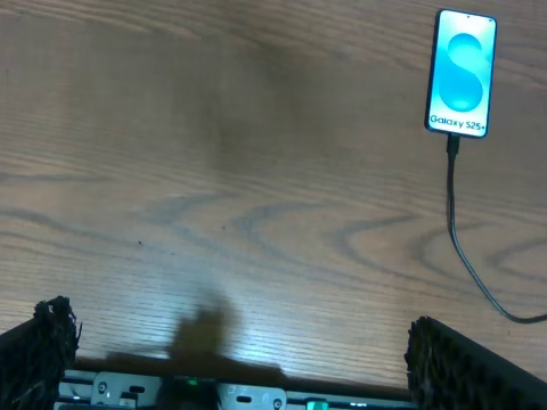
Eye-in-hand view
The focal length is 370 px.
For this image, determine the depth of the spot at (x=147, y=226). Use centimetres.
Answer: 40.6 cm
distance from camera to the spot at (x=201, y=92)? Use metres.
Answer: 0.429 m
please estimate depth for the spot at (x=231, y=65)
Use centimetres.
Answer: 43.7 cm
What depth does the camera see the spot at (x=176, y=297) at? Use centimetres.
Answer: 40.3 cm
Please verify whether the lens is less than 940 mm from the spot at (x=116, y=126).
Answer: yep
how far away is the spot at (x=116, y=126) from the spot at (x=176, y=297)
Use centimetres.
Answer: 20.6 cm
